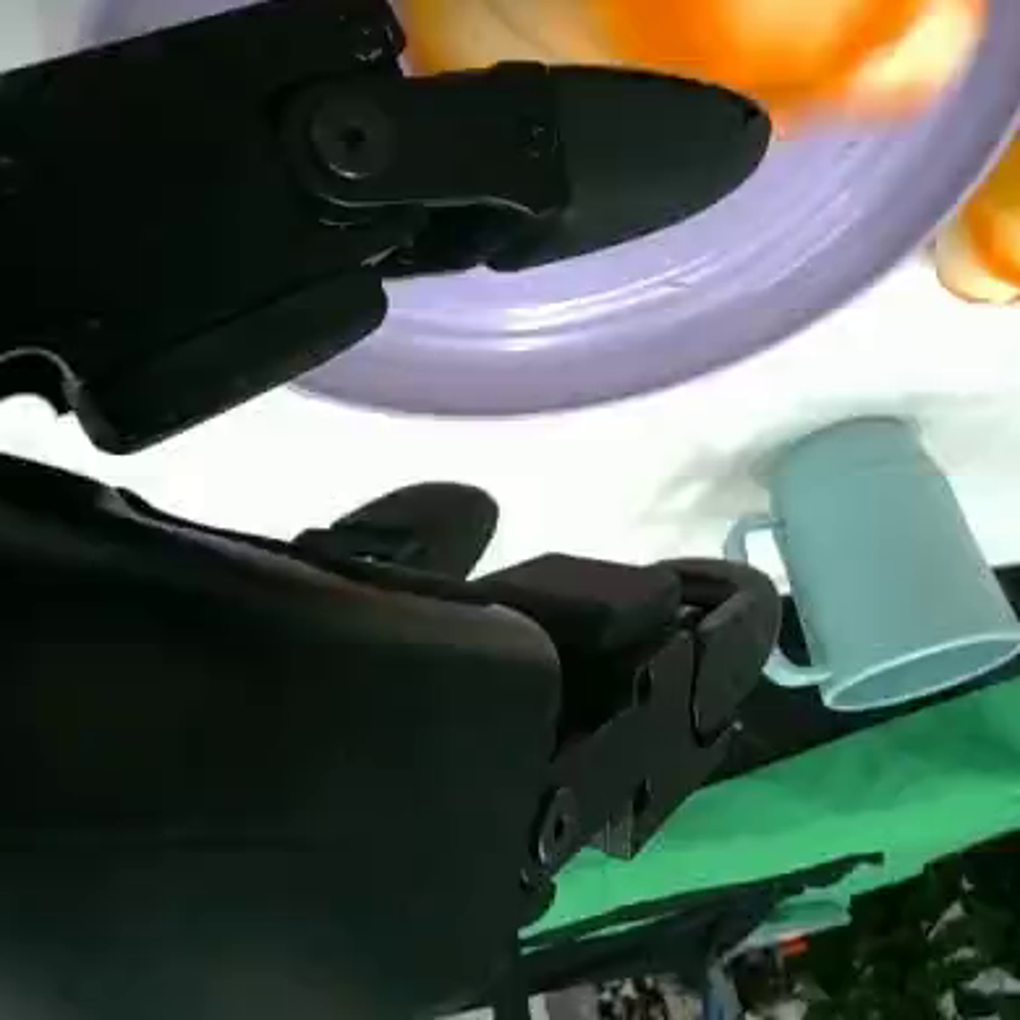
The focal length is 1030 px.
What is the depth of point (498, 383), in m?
0.285
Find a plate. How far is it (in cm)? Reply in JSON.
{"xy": [608, 325], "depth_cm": 29.0}
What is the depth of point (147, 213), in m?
0.072
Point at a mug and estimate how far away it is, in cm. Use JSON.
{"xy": [882, 563], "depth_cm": 38.1}
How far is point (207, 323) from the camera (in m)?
0.074
